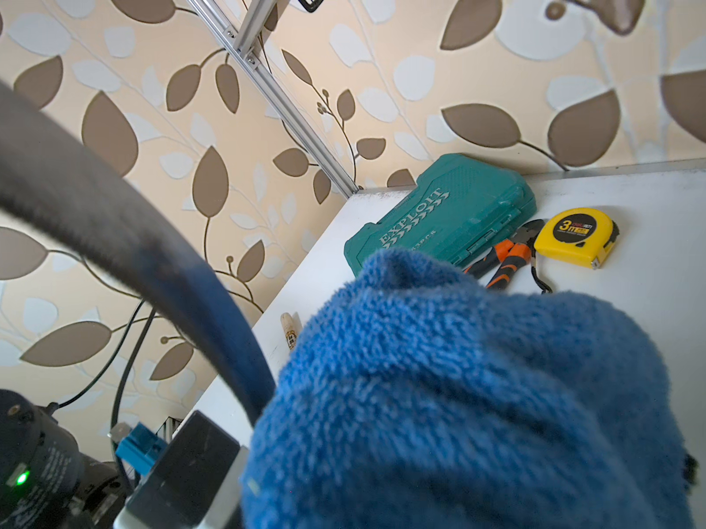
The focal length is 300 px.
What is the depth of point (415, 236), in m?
0.419
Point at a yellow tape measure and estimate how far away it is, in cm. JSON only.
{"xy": [578, 236], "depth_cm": 29.4}
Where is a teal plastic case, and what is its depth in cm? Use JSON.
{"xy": [470, 204], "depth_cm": 38.2}
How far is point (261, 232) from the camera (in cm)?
79.5
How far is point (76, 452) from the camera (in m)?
0.168
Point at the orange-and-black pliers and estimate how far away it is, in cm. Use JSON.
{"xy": [511, 252], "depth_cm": 34.2}
